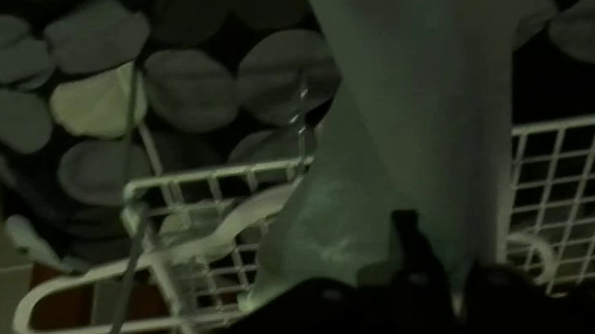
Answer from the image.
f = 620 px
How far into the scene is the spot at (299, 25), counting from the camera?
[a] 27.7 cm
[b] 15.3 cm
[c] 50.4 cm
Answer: c
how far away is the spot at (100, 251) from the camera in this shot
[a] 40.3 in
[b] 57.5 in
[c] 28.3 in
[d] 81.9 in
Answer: c
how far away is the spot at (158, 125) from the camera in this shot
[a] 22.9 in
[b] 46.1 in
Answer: a
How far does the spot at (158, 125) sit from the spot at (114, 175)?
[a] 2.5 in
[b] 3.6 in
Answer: b
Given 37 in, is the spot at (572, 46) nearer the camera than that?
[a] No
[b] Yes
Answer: b
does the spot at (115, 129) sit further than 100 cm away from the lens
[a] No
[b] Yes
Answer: a
